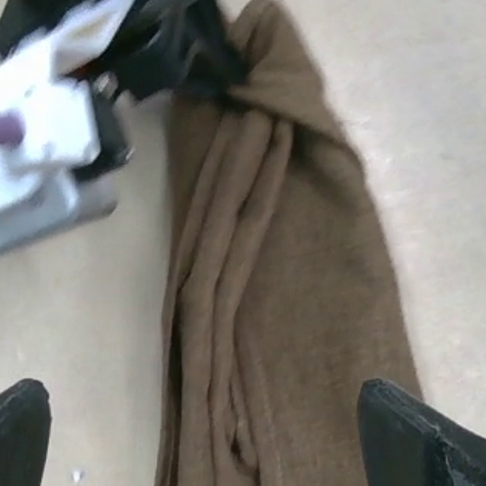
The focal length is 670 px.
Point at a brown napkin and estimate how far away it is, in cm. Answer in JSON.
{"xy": [282, 311], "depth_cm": 30.2}
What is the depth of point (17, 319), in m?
0.32
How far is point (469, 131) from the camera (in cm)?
32.1
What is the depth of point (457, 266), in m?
0.31
